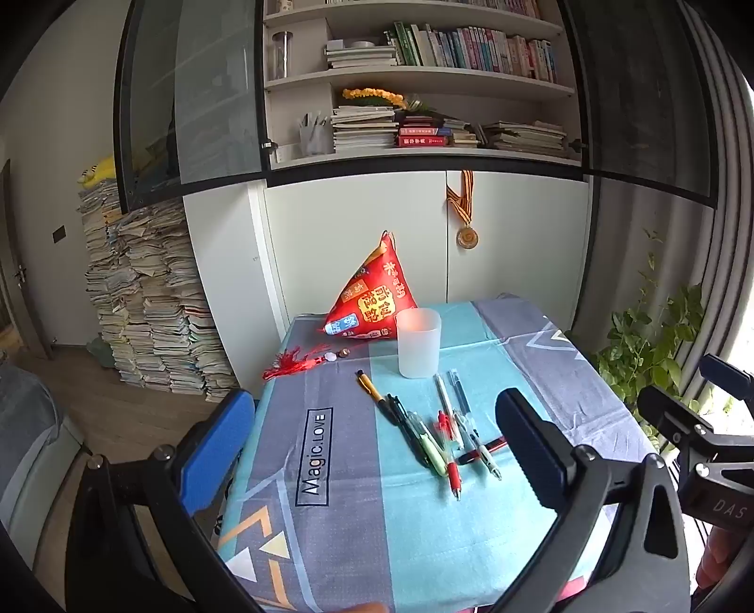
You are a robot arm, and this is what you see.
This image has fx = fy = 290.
From the camera's view, to reach the frosted plastic cup, which way must the red tassel charm travel horizontally? right
Is the frosted plastic cup too wide relative to a 3 centimetres gripper opening? yes
